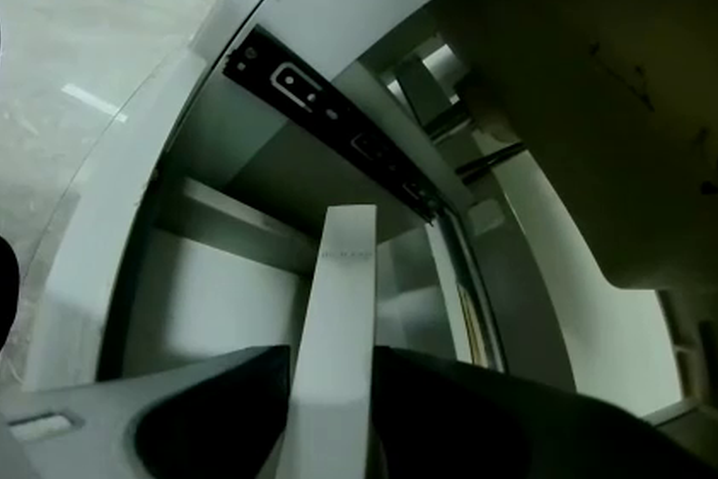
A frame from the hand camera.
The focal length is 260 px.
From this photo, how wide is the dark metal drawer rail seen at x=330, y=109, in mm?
Approximately 29 mm.
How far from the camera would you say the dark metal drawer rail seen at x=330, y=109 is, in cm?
Approximately 13.8 cm.
